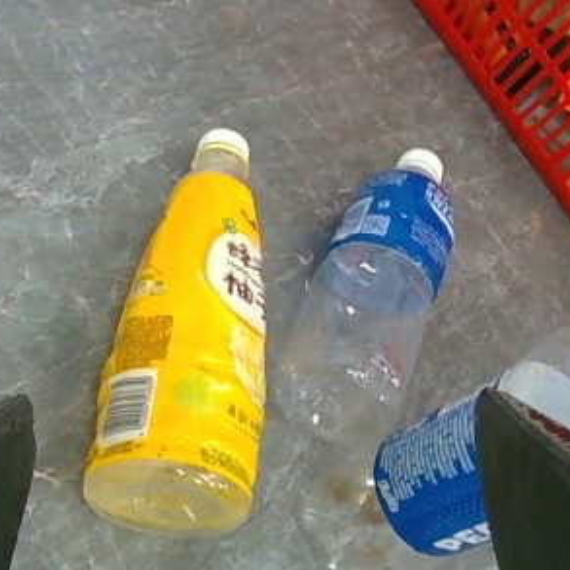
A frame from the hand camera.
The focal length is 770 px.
Q: Would a student be correct in claiming the camera is closer to the white cap at (x=417, y=160) than to the bottle at (x=179, y=413)?
A: No
Q: In Hebrew reading order, which of the white cap at (x=417, y=160) or the bottle at (x=179, y=413) would be read last?
A: The bottle
Q: Cropping steadily from the left border, which object starts losing pixels first: the blue label at (x=399, y=213) or the bottle at (x=179, y=413)?
A: The bottle
Q: Is it true that the bottle at (x=179, y=413) is closer to the camera than the white cap at (x=417, y=160)?
A: Yes
Q: If a loop walks image rows from top to bottom, which of the white cap at (x=417, y=160) or the bottle at (x=179, y=413) does it hit first?
A: The white cap
